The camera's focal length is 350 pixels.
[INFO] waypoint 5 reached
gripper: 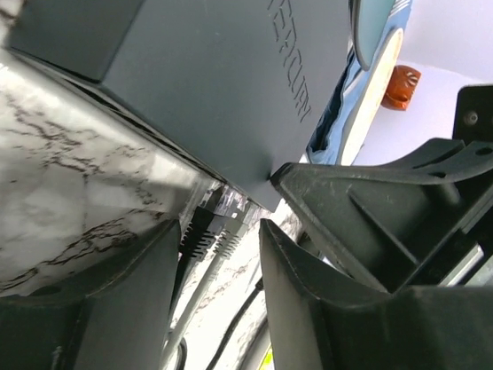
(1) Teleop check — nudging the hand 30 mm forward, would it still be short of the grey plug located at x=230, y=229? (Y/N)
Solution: N
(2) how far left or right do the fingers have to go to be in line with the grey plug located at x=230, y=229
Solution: 9 mm to the right
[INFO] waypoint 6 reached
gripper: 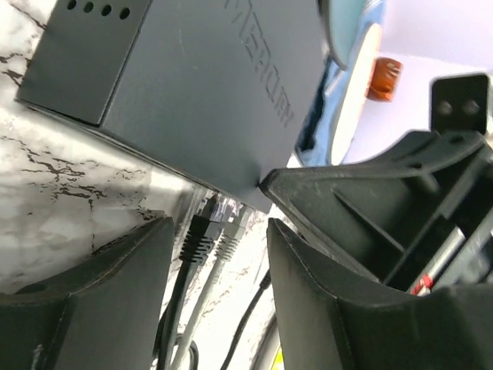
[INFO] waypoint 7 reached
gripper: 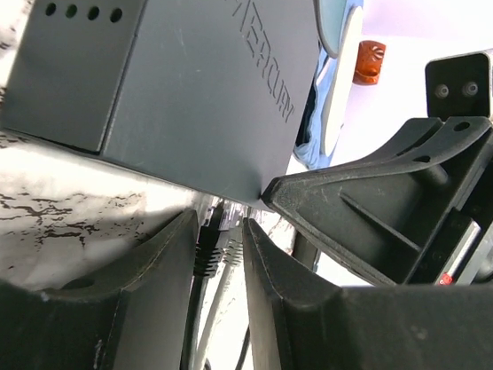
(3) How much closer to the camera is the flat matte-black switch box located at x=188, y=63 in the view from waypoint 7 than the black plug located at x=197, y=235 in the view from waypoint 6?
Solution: 84 mm
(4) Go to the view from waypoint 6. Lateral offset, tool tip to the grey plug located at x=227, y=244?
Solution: 7 mm to the right
